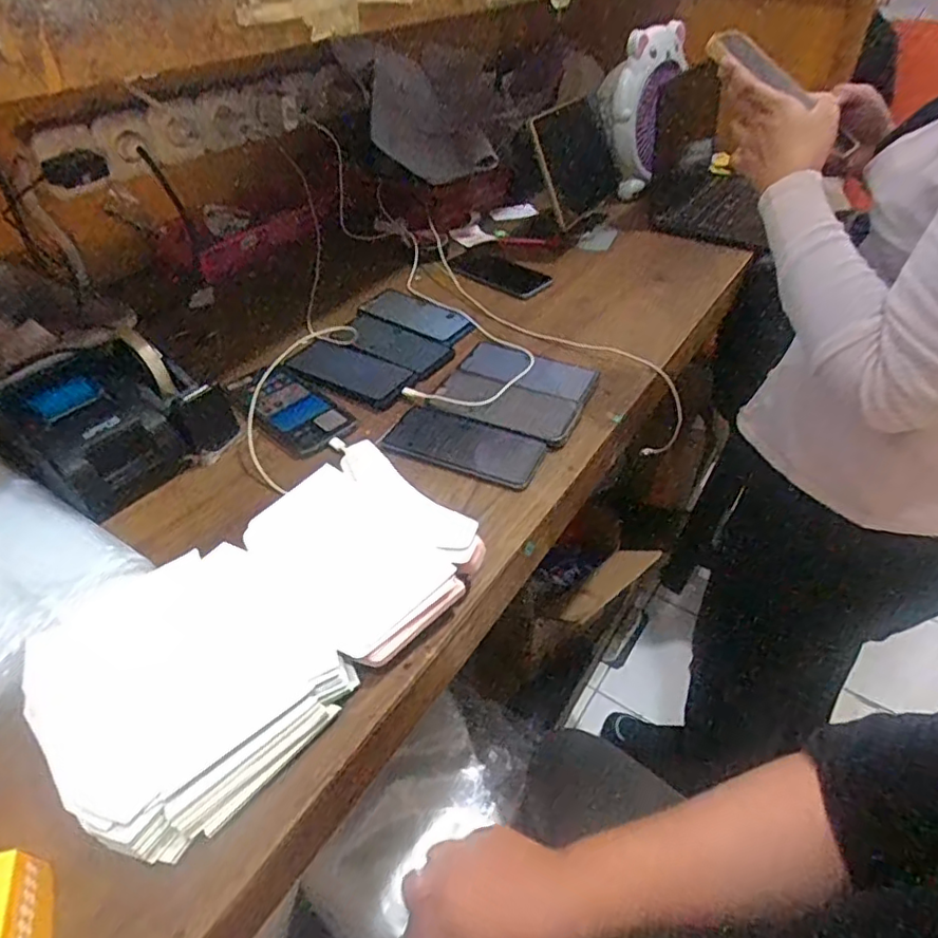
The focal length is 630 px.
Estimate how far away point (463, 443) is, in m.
0.67
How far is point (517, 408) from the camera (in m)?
0.71
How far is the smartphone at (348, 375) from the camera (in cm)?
76.7
